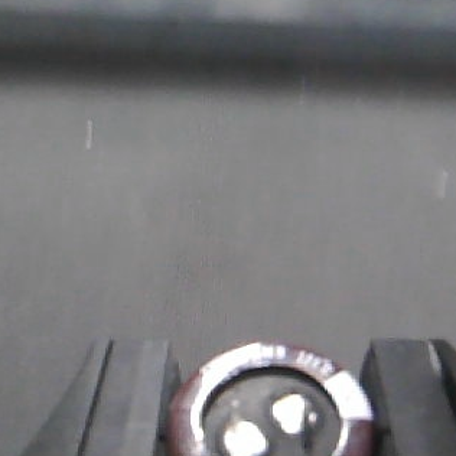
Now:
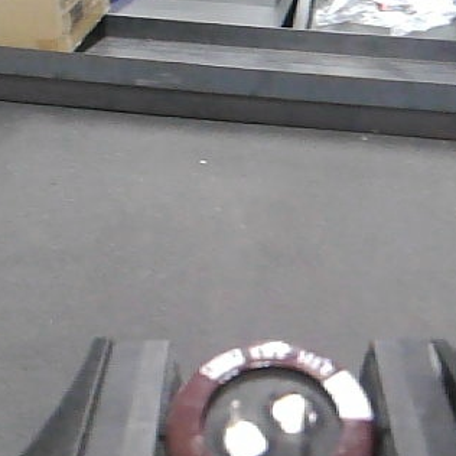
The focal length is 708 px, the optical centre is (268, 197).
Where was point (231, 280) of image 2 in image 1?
[129, 320]
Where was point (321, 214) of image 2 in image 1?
[252, 207]
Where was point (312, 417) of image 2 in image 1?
moved
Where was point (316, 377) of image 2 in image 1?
moved
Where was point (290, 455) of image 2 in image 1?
moved
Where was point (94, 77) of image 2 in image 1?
out of view
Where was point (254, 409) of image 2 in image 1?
moved
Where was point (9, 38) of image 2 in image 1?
out of view
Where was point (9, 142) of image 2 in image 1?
out of view
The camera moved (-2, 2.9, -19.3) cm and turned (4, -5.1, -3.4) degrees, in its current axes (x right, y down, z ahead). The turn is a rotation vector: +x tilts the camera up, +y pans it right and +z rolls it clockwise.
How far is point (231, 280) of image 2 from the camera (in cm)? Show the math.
In image 1: (129, 320)
Lens distortion: small
Without the rotation = (129, 320) rotated by (-4, 5.1, 3.4) degrees = (184, 363)
Disparity in y = 363 - 280 = 83 px
Pixels from centre = 363 - 197 = 166 px
Depth = (focal length × move down - pixels from centre × move ahead) / disparity = (708 × 2.9 - 166 × (-19.3)) / 83 = (2053.2 - (-3203.8)) / 83 = 5257 / 83 = 63.3 cm
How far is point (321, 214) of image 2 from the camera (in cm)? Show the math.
In image 1: (252, 207)
Lens distortion: small
Without the rotation = (252, 207) rotated by (-4, 5.1, 3.4) degrees = (313, 258)
Disparity in y = 258 - 214 = 44 px
Pixels from centre = 258 - 197 = 61 px
Depth = (focal length × move down - pixels from centre × move ahead) / disparity = (708 × 2.9 - 61 × (-19.3)) / 44 = (2053.2 - (-1177.3)) / 44 = 3230.5 / 44 = 73.4 cm
